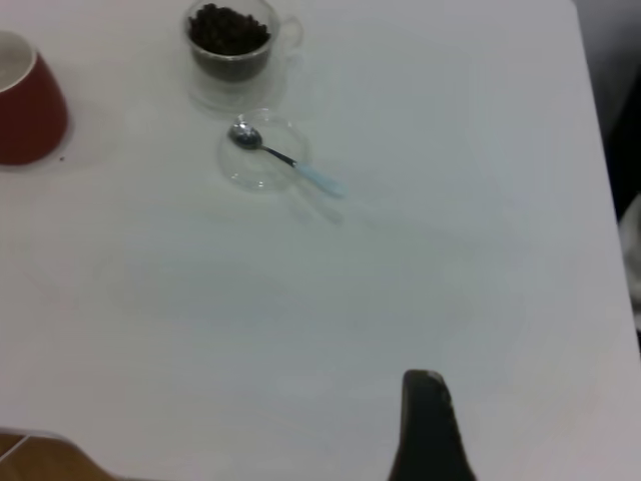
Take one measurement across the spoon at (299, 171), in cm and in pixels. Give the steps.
Actual size ≈ 12.1 cm
Edges: (232, 127), (337, 196)
Size in the image = √((337 - 232)² + (196 - 127)²) = 126 px
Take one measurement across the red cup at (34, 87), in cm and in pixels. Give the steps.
Actual size ≈ 10.0 cm
Edges: (34, 48), (34, 160)
Size in the image = 160 - 48 = 112 px
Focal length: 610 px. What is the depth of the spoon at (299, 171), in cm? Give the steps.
Depth = focal length · actual size / size in the image = 610 · 12.1 / 126 = 58.6 cm
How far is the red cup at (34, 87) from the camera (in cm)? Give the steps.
Depth = focal length · actual size / size in the image = 610 · 10.0 / 112 = 54.5 cm
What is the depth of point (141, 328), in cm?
47.8
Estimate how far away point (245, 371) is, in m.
0.468
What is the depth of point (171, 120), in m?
0.581
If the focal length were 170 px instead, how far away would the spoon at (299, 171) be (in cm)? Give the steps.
Depth = focal length · actual size / size in the image = 170 · 12.1 / 126 = 16.3 cm
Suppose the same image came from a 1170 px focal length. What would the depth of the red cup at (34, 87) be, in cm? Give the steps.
Depth = focal length · actual size / size in the image = 1170 · 10.0 / 112 = 104.5 cm
